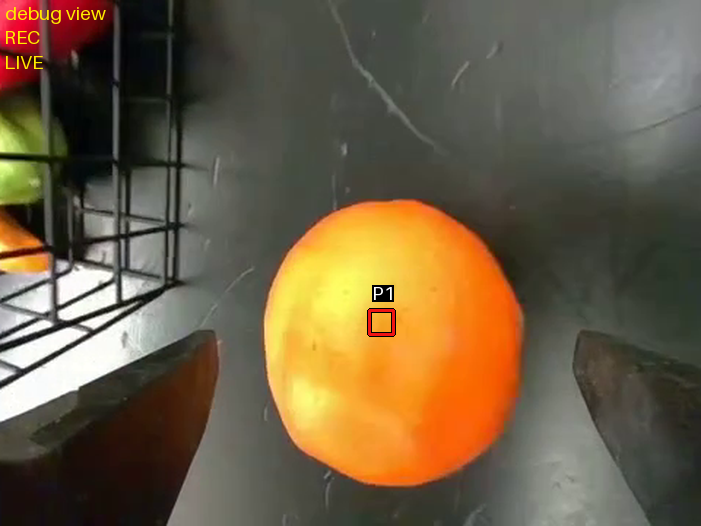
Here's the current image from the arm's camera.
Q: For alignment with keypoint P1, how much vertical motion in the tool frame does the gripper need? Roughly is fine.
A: Up by 10 millimetres.
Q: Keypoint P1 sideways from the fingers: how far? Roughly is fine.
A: Left by 5 millimetres.
